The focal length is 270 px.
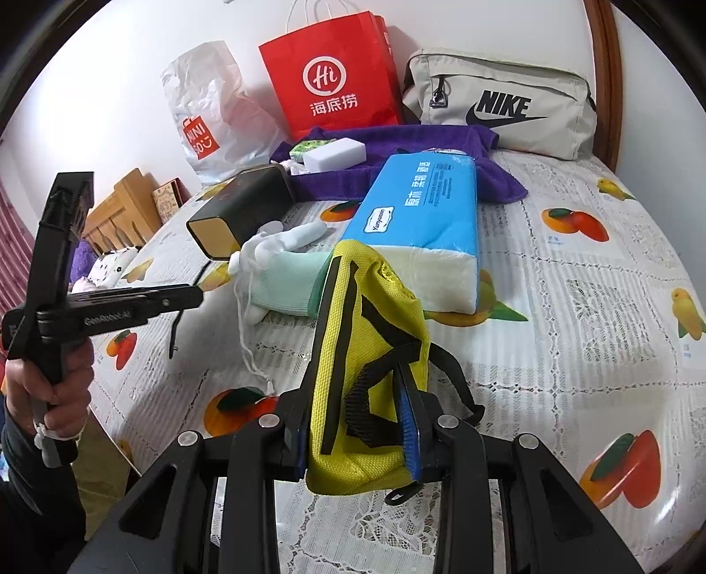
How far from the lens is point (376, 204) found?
0.186 meters

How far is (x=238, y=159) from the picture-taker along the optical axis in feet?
1.561

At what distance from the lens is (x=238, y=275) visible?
22.0 centimetres

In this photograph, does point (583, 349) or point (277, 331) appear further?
point (277, 331)

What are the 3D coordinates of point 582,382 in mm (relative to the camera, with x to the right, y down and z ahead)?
(139, 51, 121)

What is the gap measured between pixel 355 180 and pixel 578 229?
254 millimetres

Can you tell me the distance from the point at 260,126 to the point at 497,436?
0.616m

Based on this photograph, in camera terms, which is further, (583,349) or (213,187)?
(213,187)

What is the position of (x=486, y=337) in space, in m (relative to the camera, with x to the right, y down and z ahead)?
(0.083, 0.024, 0.162)

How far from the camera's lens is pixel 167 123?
1.872 ft

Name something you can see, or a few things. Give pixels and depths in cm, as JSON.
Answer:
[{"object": "yellow pouch", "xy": [366, 309], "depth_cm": 10.9}, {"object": "strap", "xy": [176, 329], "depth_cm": 23.3}, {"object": "green cuff", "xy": [282, 274], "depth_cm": 21.9}]

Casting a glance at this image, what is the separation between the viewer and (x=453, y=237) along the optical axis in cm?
14.8

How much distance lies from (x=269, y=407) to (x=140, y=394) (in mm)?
158

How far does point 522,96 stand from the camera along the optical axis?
0.926 feet

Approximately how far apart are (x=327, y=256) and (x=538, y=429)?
7.99 inches

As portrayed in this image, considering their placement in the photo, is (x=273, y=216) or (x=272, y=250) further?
(x=273, y=216)

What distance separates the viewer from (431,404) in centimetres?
8.7

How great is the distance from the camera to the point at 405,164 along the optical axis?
0.224 metres
